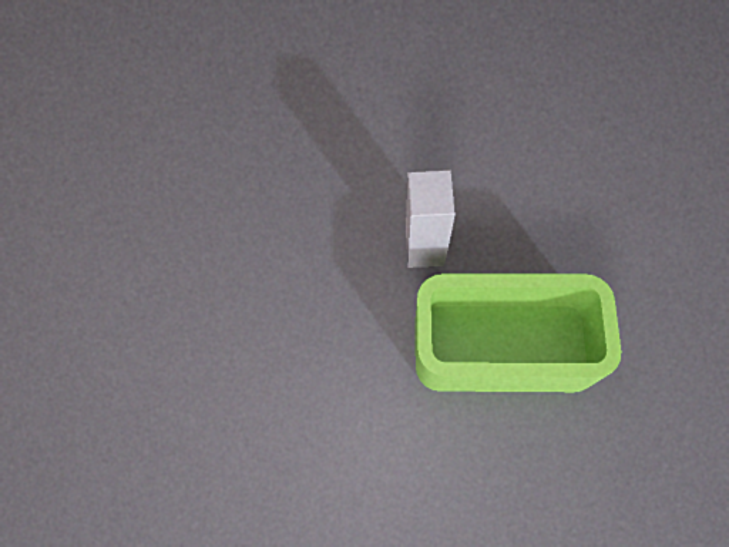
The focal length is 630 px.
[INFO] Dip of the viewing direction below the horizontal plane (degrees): 69
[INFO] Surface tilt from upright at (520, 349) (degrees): 90
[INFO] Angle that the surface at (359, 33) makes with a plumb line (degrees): 90
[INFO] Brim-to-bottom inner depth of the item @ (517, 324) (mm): 42
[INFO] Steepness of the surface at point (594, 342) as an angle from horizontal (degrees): 90
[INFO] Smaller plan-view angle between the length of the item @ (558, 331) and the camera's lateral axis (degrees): 1
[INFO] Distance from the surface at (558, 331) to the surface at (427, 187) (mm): 138
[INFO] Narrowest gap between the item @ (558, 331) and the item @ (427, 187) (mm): 25
